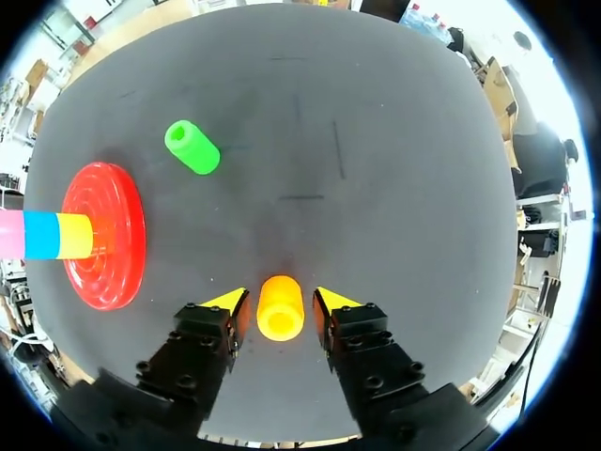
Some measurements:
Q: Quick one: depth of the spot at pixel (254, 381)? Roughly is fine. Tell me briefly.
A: Its depth is about 6 inches.
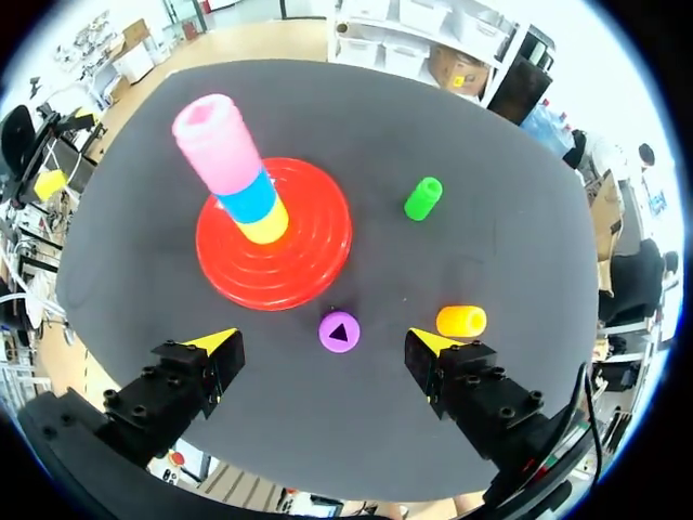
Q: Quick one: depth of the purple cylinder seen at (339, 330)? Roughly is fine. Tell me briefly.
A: Its depth is about 7 inches.
